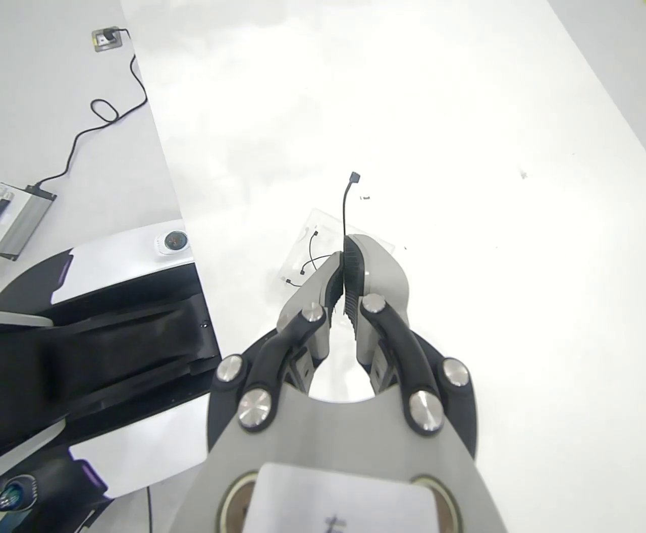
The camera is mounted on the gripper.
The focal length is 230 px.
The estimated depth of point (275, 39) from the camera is 309 millimetres.
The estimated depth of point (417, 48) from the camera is 313 millimetres.
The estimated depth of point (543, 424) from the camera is 236 millimetres.
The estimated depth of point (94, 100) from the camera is 1029 millimetres.
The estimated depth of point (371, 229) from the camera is 269 millimetres.
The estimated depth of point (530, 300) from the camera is 260 millimetres.
